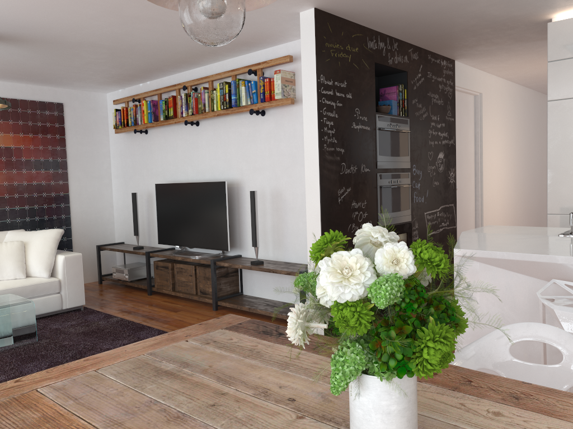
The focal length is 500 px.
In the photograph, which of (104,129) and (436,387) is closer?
(436,387)

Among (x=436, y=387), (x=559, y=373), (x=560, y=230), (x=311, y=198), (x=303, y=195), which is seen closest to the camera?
(x=436, y=387)

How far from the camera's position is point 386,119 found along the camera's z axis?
14.3 ft

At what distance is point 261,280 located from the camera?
4.96 meters

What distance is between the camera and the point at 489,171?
6286 mm

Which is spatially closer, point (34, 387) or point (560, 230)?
point (34, 387)

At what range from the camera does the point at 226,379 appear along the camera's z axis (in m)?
1.34

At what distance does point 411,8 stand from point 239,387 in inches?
130

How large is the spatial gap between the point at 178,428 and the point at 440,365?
59 cm

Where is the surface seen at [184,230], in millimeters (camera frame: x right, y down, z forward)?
(-1109, 180, 5420)

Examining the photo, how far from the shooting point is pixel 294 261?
4642 mm

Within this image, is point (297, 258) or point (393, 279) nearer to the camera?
point (393, 279)

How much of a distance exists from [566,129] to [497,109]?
2672mm

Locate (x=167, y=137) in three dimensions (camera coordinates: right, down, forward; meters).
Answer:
(-1.40, -0.90, 5.83)

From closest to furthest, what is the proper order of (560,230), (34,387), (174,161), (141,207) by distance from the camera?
(34,387), (560,230), (174,161), (141,207)

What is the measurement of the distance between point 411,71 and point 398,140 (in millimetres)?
719

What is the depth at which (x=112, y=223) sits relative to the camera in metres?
6.76

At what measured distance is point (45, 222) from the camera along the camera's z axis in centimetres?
609

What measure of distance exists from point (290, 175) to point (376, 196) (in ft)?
2.72

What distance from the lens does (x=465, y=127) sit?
19.4 ft

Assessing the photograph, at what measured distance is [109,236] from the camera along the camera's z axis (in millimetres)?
6744

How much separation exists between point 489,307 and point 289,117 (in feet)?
8.65

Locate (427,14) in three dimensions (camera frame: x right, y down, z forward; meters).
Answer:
(1.10, -1.55, 3.85)
